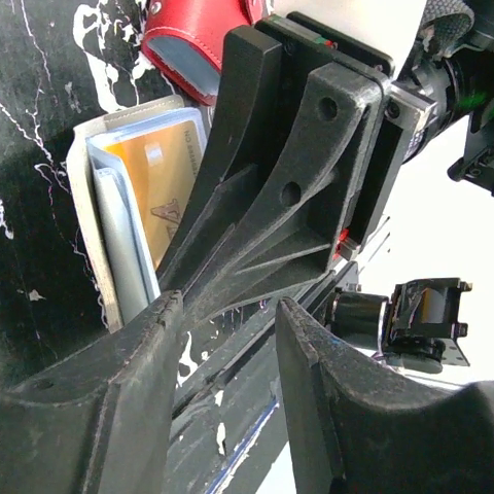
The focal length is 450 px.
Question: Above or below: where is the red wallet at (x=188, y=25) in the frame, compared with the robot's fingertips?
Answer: Above

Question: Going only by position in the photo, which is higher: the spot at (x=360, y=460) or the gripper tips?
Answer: The gripper tips

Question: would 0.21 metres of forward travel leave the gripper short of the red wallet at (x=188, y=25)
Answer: No

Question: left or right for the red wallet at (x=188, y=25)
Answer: Left

